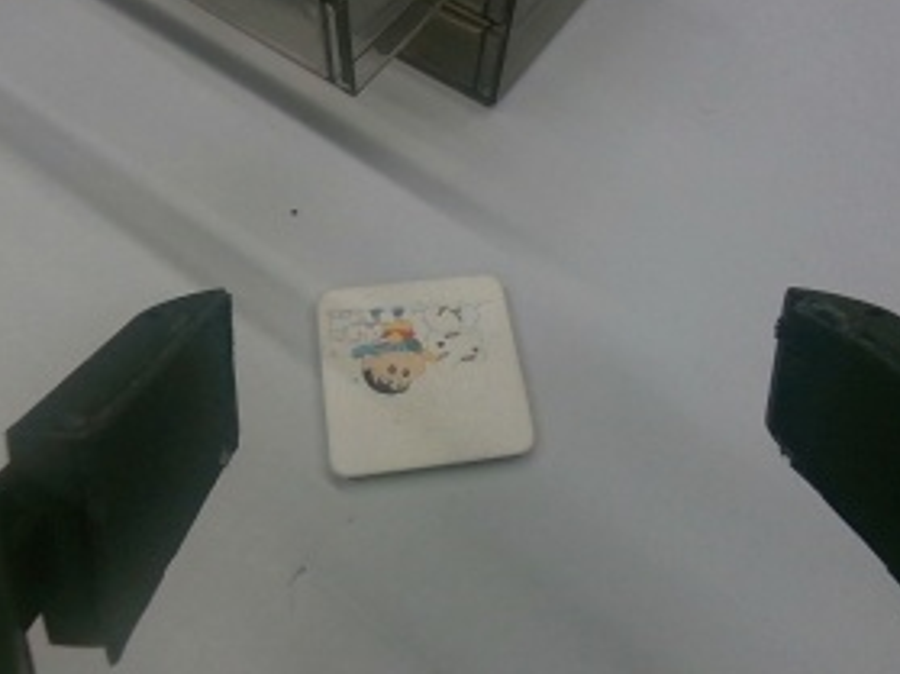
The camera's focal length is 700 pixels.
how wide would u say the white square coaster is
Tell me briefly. I'd estimate 5.7 cm.
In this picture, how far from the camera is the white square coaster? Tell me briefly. Around 20.1 cm.
